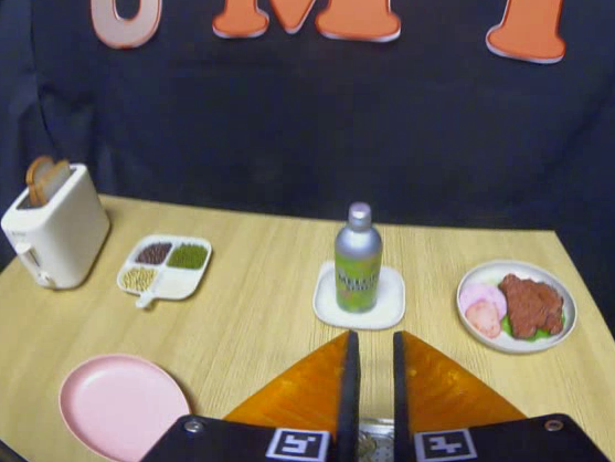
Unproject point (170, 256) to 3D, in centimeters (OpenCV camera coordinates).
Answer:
(-25.4, 6.0, 63.7)

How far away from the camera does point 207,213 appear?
2.575 ft

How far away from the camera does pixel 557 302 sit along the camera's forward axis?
1.496 ft

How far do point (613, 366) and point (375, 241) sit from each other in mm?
430

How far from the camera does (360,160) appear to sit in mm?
741

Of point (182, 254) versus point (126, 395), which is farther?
point (182, 254)

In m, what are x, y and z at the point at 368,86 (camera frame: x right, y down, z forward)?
(0.106, -0.306, 0.617)

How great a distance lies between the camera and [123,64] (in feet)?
2.305

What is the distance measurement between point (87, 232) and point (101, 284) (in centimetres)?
11.5

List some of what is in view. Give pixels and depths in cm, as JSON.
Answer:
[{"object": "bottle", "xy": [358, 260], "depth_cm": 44.4}, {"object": "table", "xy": [261, 329], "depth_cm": 52.2}, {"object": "small white coaster", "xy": [359, 312], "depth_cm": 52.8}, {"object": "square black-and-white marker", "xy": [297, 444], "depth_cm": 7.0}]

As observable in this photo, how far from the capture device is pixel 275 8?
53.6cm

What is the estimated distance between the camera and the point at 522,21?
43.7 centimetres

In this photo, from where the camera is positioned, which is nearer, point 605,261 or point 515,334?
point 515,334

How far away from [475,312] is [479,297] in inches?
1.37

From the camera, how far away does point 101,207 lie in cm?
67.7

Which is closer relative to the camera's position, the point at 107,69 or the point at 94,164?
the point at 107,69

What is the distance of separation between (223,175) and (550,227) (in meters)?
0.823

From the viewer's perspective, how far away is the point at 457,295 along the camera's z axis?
499 mm
